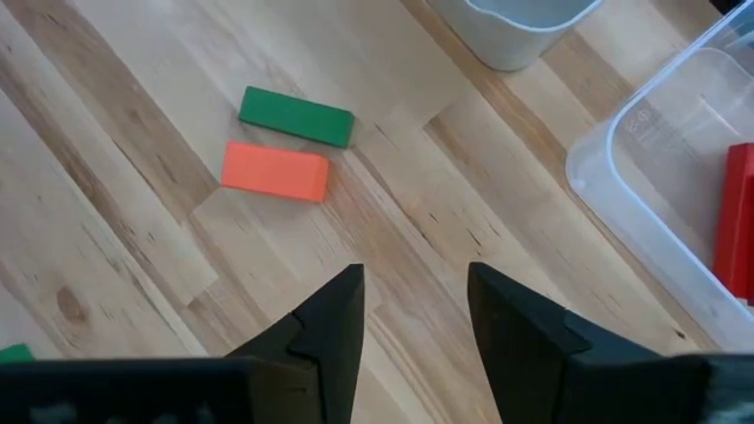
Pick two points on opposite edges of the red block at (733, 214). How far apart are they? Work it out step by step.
Physical size: about 8.9 cm
Endpoints: (733, 146), (733, 293)
Size in the image = 293 - 146 = 147 px
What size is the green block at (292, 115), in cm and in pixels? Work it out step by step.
Physical size: about 7.6 cm
Endpoints: (243, 102), (350, 131)
Size in the image = sqrt((350 - 243)^2 + (131 - 102)^2) = 111 px
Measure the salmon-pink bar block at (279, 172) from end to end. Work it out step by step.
Physical size: about 6.7 cm
Endpoints: (223, 163), (327, 180)
Size in the image = sqrt((327 - 223)^2 + (180 - 163)^2) = 105 px
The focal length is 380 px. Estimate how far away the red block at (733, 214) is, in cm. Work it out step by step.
Distance from the camera = focal length * physical size / size in the image = 380 * 8.9 / 147 = 23.0 cm
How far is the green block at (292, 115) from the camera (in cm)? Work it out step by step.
Distance from the camera = focal length * physical size / size in the image = 380 * 7.6 / 111 = 26.0 cm
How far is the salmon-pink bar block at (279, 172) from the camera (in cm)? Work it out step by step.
Distance from the camera = focal length * physical size / size in the image = 380 * 6.7 / 105 = 24.2 cm
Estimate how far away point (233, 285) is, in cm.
27.7
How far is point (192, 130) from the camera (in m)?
0.278
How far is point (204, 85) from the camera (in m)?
0.276
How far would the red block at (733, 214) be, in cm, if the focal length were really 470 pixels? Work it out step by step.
Distance from the camera = focal length * physical size / size in the image = 470 * 8.9 / 147 = 28.5 cm
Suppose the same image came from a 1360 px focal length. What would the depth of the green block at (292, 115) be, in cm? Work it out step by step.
Distance from the camera = focal length * physical size / size in the image = 1360 * 7.6 / 111 = 93.1 cm
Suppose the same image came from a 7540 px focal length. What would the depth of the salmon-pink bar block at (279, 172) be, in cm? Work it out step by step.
Distance from the camera = focal length * physical size / size in the image = 7540 * 6.7 / 105 = 481.1 cm
